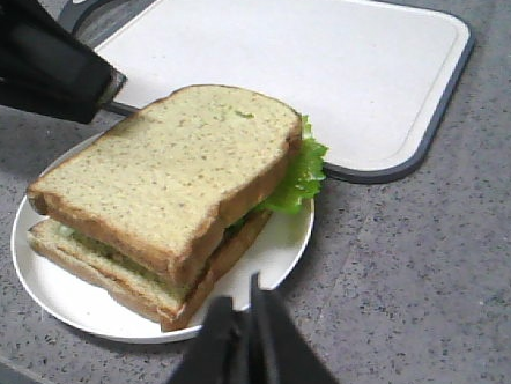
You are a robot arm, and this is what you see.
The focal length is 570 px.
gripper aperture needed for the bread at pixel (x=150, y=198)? It's about 11.0 centimetres across.
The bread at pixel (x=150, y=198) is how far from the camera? About 29.6 centimetres.
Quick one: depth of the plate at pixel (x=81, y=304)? Around 32.4 centimetres.
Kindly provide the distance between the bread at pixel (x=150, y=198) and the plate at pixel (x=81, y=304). 8.0 centimetres
